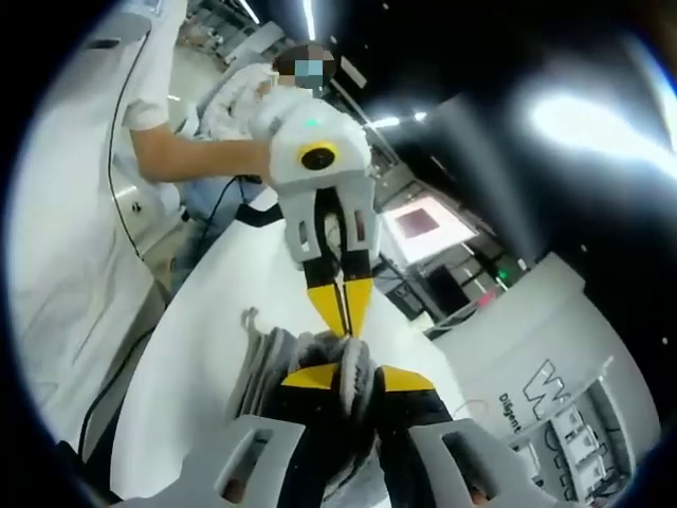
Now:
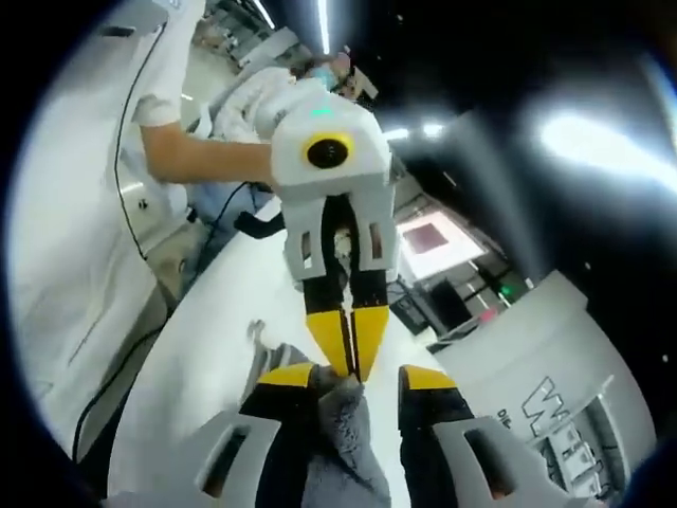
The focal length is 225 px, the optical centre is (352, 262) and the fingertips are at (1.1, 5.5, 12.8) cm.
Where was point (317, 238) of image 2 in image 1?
[312, 225]
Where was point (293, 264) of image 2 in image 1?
[293, 248]
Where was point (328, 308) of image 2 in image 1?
[324, 283]
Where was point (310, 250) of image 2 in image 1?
[306, 236]
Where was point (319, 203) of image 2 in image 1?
[311, 196]
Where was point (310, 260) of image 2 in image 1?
[307, 244]
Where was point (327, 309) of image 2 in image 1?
[323, 284]
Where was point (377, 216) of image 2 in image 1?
[360, 204]
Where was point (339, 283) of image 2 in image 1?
[331, 261]
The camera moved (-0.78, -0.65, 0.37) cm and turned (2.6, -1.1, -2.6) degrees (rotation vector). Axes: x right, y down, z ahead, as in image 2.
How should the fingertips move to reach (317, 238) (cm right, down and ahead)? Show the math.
Same point in image 1: (312, 225)
Lens distortion: too large to triangulate
Depth by eye ≈ 14.7 cm
Right of the camera = (x − centre x) × depth / focal length = (317 − 352) × 14.7 / 225 = -2.3 cm
Down from the camera = (y − centre y) × depth / focal length = (238 − 262) × 14.7 / 225 = -1.6 cm
Offset = (right, down, depth) − fingertips = (-2.3, -1.6, 14.7) − (1.1, 5.5, 12.8) = (-3.4, -7.1, 1.9) cm
If I closed now, would that point be between the fingertips? no
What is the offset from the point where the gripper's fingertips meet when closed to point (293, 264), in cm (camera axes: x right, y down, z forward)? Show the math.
Same point in image 1: (293, 248)
Lens distortion: small
With the camera's turn undone = (293, 248) rotated by (-2.6, 1.1, 2.6) degrees = (298, 256)
Parallax in y = 256 − 264 = -8 px, too small to triangulate
Depth by eye ≈ 14.6 cm
Right of the camera = (x − centre x) × depth / focal length = (293 − 352) × 14.6 / 225 = -3.8 cm
Down from the camera = (y − centre y) × depth / focal length = (264 − 262) × 14.6 / 225 = 0.1 cm
Offset = (right, down, depth) − fingertips = (-3.8, 0.1, 14.6) − (1.1, 5.5, 12.8) = (-4.9, -5.4, 1.8) cm
If I closed now, would that point be between the fingertips? no
